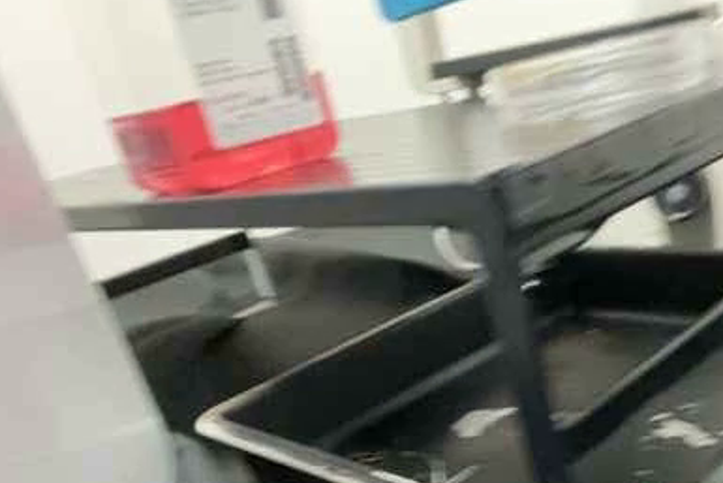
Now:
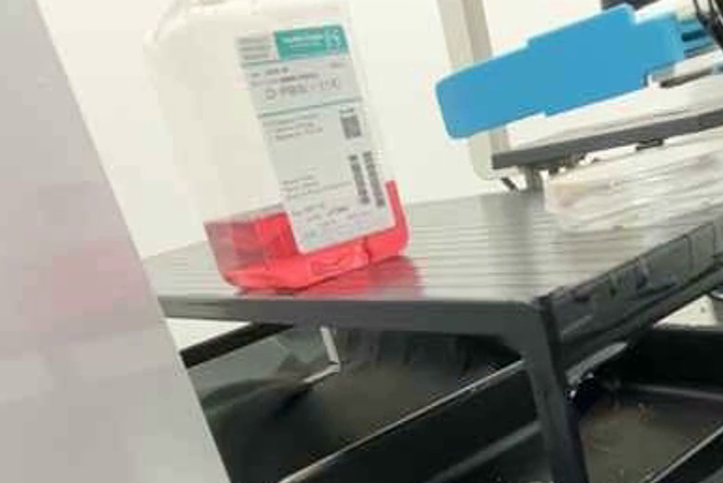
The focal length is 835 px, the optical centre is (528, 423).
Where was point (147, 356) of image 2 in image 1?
[57, 274]
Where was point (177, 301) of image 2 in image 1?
[87, 211]
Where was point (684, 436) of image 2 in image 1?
[638, 360]
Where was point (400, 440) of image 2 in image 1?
[340, 368]
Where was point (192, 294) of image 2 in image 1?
[103, 202]
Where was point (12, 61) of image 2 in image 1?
out of view
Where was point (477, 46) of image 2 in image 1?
out of view
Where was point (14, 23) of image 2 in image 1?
out of view
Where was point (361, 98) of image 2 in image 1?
out of view
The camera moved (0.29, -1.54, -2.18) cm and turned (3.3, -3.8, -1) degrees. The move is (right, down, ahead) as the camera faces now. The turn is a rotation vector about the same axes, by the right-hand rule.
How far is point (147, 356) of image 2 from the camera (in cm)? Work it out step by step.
Same point in image 1: (57, 274)
Lens distortion: too large to triangulate
Depth by eye ≈ 41.2 cm
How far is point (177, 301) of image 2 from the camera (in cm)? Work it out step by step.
Same point in image 1: (87, 211)
Lens distortion: too large to triangulate
Depth by eye ≈ 43.6 cm
